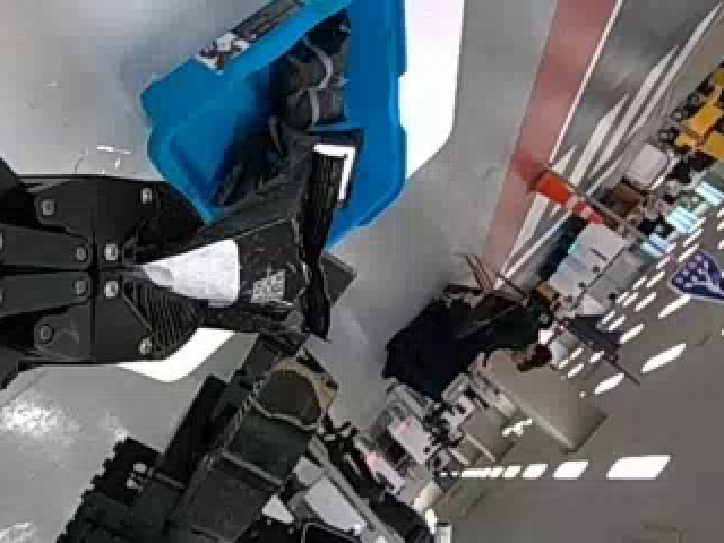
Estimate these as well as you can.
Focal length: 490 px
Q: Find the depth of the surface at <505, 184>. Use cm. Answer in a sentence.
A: The camera sees the surface at <505, 184> at a depth of 429.2cm.
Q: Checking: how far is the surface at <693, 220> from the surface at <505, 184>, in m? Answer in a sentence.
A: A string stretched from the surface at <693, 220> to the surface at <505, 184> would measure 6.720m.
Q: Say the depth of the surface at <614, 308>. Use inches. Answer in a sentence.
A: Measured from the camera, the surface at <614, 308> is 359.6in away.
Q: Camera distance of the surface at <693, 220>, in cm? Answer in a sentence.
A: In camera coordinates, the surface at <693, 220> has a depth of 895.3cm.
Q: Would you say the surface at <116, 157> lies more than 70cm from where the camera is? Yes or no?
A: no
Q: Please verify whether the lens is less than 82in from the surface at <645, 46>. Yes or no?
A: no
